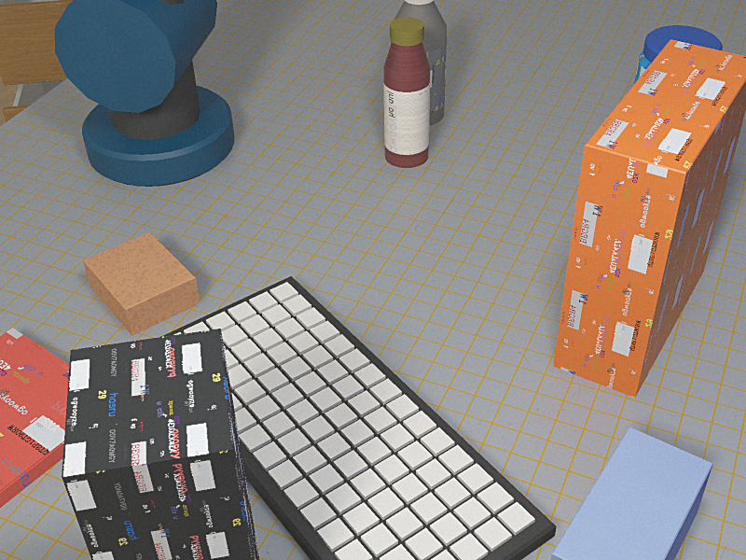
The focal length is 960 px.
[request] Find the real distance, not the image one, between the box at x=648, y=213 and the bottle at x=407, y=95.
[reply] 33.2 cm.
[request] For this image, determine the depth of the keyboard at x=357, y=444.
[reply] 63.4 cm.
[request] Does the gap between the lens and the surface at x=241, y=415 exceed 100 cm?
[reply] No.
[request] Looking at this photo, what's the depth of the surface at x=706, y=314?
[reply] 74.7 cm.
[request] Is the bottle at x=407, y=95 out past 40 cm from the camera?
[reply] Yes.
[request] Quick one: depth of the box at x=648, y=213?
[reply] 58.7 cm.
